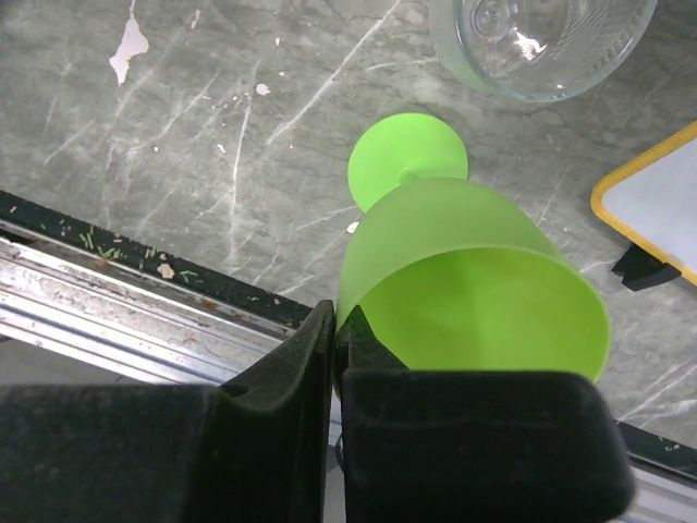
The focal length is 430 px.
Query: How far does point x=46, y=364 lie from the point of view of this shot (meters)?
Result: 0.349m
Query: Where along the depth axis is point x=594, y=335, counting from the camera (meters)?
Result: 0.133m
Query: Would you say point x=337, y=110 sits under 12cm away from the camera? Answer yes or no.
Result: no
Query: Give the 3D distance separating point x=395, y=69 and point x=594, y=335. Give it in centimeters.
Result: 18.9cm
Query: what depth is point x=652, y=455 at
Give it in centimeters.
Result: 39.3cm
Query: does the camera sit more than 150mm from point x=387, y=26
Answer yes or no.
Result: yes
